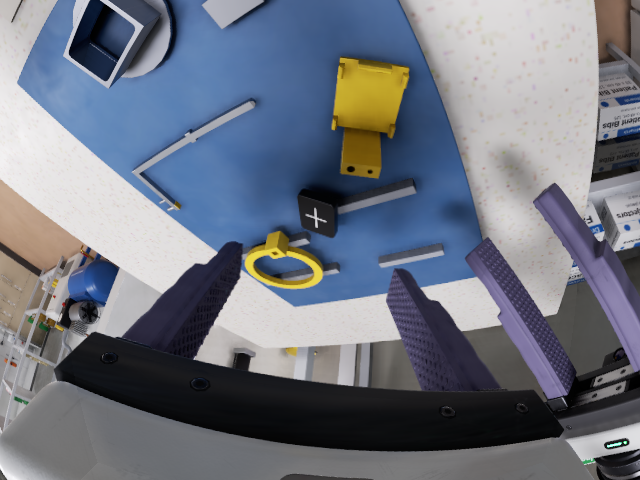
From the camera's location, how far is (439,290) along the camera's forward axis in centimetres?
39.4

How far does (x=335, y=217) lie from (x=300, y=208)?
0.095ft

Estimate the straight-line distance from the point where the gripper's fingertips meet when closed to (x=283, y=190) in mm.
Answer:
81

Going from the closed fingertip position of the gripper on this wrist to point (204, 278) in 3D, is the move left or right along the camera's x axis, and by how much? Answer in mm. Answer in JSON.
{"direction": "left", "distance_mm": 50}

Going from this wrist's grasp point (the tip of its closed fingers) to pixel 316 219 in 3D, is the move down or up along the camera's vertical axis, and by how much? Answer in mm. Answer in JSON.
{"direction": "up", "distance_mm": 37}

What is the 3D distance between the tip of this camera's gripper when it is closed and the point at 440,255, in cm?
14.1

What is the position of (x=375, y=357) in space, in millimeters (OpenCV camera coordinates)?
(182, 385, 1021)

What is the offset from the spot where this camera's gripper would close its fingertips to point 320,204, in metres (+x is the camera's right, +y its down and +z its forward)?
(0.003, -0.047, 0.035)

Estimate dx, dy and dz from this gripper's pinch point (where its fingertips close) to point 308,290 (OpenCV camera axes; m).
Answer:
(-0.012, 0.041, 0.192)

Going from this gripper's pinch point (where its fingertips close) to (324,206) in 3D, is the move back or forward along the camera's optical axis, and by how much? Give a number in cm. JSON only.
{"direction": "forward", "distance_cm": 3.5}

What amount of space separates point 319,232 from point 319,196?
4.0 centimetres

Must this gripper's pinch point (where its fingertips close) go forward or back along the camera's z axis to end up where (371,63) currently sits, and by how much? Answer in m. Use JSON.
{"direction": "back", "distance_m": 0.052}

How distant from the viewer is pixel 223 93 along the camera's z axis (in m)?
0.184

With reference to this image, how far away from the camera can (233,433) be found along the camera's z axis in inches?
2.21

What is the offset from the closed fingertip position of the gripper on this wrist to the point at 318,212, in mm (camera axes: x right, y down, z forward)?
(1, -42, 44)

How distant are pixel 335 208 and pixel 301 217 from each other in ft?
0.120

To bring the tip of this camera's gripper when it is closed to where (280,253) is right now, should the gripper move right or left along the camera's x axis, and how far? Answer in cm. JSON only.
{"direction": "left", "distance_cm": 3.2}

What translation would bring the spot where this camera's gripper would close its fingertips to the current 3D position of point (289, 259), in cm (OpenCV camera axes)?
(-3.0, -0.1, 13.5)

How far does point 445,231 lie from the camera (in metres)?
0.275

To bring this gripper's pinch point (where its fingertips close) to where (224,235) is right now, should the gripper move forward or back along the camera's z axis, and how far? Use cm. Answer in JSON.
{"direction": "forward", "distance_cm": 11.0}
